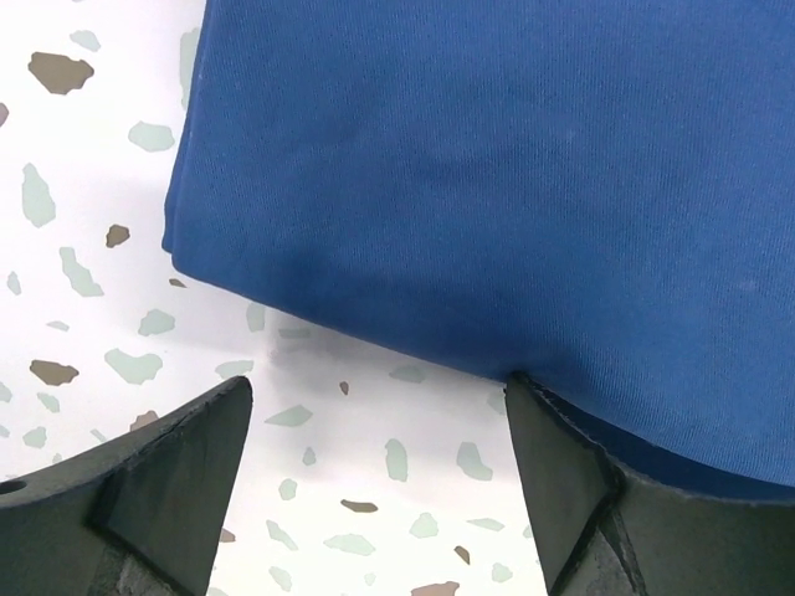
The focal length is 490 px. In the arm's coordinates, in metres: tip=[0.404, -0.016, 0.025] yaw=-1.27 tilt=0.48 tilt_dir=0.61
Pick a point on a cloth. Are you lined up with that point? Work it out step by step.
Cloth: at (539, 186)
Going straight down, the gripper lands at: (385, 363)
Offset right in the image ≈ 0.042 m
Offset up in the image ≈ 0.059 m
Image right, in the arm's axes = (cos(yaw), sin(yaw)) = (cos(-1.27), sin(-1.27)) = (0.296, -0.955)
Image up, in the arm's axes = (-sin(yaw), cos(yaw)) = (0.955, 0.296)
Move = offset right * image right + offset up * image up = 0.042 * (0.296, -0.955) + 0.059 * (0.955, 0.296) = (0.069, -0.023) m
Target = tip + move = (0.404, -0.016) + (0.069, -0.023) = (0.473, -0.039) m
Distance to move = sqrt(0.069^2 + (-0.023)^2) = 0.073 m
Lined up (within 0.02 m)? 0.073 >= 0.02, so no
